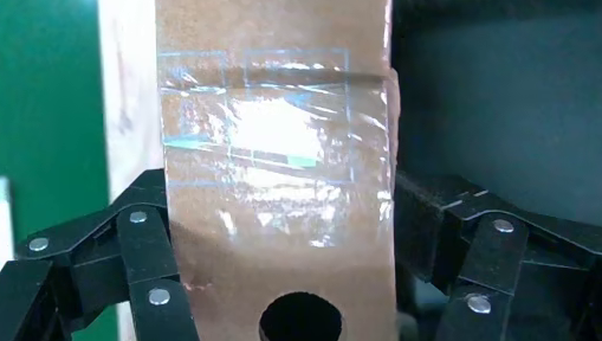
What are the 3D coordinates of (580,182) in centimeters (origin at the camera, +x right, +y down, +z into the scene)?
(20.5, 0.8, 40.4)

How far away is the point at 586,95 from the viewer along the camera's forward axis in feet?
1.30

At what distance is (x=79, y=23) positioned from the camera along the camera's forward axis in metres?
0.41

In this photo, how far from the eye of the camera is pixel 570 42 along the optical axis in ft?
1.28

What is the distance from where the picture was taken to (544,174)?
1.342ft

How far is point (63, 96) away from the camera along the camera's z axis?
16.67 inches

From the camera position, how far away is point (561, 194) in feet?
1.33

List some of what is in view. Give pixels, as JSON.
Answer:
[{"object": "cardboard box", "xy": [276, 192]}]

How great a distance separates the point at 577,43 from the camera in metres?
0.39

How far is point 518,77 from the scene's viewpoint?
0.40 m
